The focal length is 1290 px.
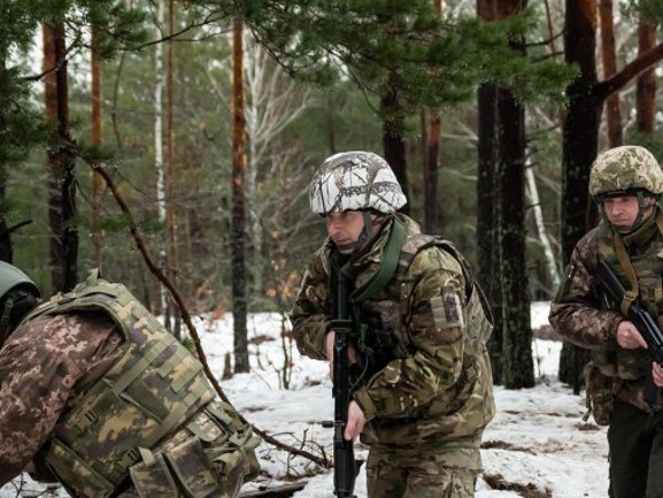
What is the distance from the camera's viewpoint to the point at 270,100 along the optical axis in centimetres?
3033

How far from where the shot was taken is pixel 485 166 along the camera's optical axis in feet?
43.7

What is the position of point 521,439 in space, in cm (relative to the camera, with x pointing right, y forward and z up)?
(145, 983, -146)

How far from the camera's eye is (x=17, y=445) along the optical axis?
3.84 meters

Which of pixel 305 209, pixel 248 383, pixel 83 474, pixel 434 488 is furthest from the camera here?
pixel 305 209

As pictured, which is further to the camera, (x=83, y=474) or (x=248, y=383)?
(x=248, y=383)

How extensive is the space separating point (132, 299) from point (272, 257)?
72.4 feet

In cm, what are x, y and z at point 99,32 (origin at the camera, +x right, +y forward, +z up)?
(-117, 661, 109)

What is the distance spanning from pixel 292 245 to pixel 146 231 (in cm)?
2546

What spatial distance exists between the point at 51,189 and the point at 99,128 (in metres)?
3.01

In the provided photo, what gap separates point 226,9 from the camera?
7.02 m

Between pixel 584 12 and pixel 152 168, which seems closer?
pixel 584 12

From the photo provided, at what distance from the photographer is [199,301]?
29.5 m

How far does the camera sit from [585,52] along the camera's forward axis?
39.2ft

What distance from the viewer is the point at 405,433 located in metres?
4.77

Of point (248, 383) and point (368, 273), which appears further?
point (248, 383)

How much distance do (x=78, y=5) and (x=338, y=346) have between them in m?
2.35

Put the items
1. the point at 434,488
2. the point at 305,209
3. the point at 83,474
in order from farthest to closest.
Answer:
the point at 305,209
the point at 434,488
the point at 83,474

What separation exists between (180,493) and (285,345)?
11954 mm

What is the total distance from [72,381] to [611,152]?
9.36 feet

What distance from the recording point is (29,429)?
384 centimetres

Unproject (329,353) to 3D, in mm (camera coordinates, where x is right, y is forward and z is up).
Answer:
(-8, 4902, -396)

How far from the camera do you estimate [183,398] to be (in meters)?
4.02
